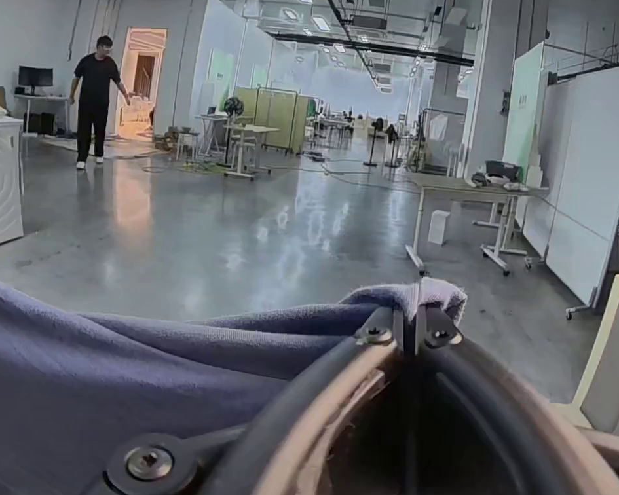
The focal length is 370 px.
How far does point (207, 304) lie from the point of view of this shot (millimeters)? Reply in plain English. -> From the lens, point (207, 304) is about 2247mm away.
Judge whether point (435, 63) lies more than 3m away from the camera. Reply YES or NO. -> YES
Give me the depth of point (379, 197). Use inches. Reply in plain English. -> From where the picture was taken, point (379, 197) is about 200.6in away.
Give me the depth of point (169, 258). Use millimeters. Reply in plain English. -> Point (169, 258) has a depth from the camera of 2754mm.
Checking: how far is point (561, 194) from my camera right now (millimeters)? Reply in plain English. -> In camera coordinates, point (561, 194) has a depth of 2686mm.
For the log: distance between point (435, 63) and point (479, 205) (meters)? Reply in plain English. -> The distance of point (435, 63) from point (479, 205) is about 2.930m.
